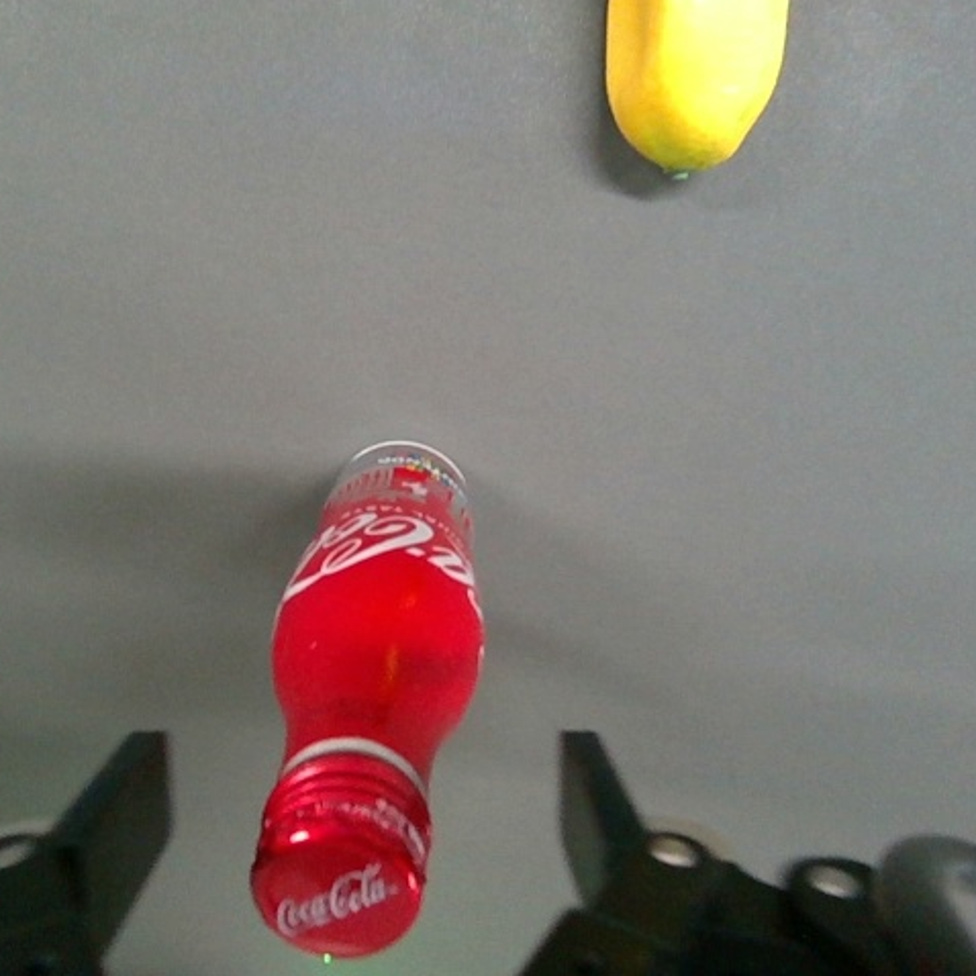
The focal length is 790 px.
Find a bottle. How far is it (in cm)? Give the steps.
Location: (378, 644)
Endpoints: (273, 678), (461, 720)
Span in pixels = √((461 − 273)² + (720 − 678)²) = 193 px
Physical span ≈ 4.1 cm
Distance = focal length × physical span / span in pixels = 790 × 4.1 / 193 = 16.8 cm
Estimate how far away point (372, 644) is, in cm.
16.0
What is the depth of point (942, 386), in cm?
28.0
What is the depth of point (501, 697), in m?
0.32
